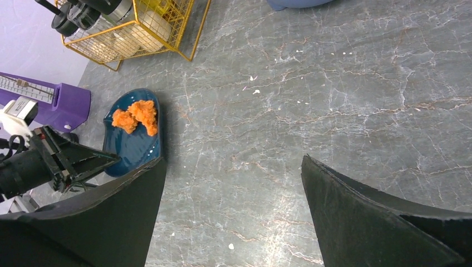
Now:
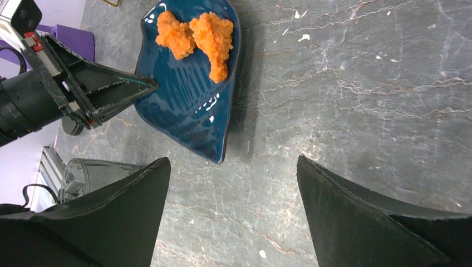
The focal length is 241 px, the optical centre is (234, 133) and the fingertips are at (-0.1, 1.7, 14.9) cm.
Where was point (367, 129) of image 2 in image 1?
[295, 144]
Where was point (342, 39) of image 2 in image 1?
[278, 92]
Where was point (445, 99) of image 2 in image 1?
[333, 123]
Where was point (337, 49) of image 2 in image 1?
[276, 98]
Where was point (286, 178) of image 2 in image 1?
[247, 184]
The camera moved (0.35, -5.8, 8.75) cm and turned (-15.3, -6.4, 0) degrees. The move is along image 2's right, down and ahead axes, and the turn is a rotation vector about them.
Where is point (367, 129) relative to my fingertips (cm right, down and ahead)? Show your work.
Same point in image 1: (295, 144)
Lens distortion: small
With the camera's turn undone = (295, 144) rotated by (15.3, 6.4, 0) degrees = (327, 78)
Disparity in y = 78 - 129 = -51 px
Pixels from centre = 78 - 133 = -55 px
Depth = (focal length * move down - pixels from centre * move ahead) / disparity = (241 * (-5.8) - (-55) * 8.75) / (-51) = (-1397.8 - (-481.25)) / (-51) = -916.55 / (-51) = 18.0 cm
Right of the camera = (x - centre x) * depth / focal length = (367 - 234) * 18.0 / 241 = 9.9 cm
Down from the camera = (y - centre y) * depth / focal length = (129 - 133) * 18.0 / 241 = -0.3 cm
Offset = (right, down, depth) - fingertips = (9.9, -0.3, 18.0) - (-0.1, 1.7, 14.9) = (10.0, -2.0, 3.1) cm
Between the fingers? no
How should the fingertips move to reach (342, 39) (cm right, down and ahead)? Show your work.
Same point in image 1: (278, 92)
Lens distortion: small
With the camera's turn undone = (278, 92) rotated by (15.3, 6.4, 0) degrees = (312, 18)
Disparity in x = 312 - 342 = -30 px
Pixels from centre = 312 - 234 = 78 px
Depth = (focal length * move right - pixels from centre * move ahead) / disparity = (241 * 0.35 - 78 * 8.75) / (-30) = (84.35 - 682.5) / (-30) = -598.15 / (-30) = 19.9 cm
Right of the camera = (x - centre x) * depth / focal length = (342 - 234) * 19.9 / 241 = 8.9 cm
Down from the camera = (y - centre y) * depth / focal length = (39 - 133) * 19.9 / 241 = -7.8 cm
Offset = (right, down, depth) - fingertips = (8.9, -7.8, 19.9) - (-0.1, 1.7, 14.9) = (9.0, -9.5, 5.0) cm
Between the fingers? no
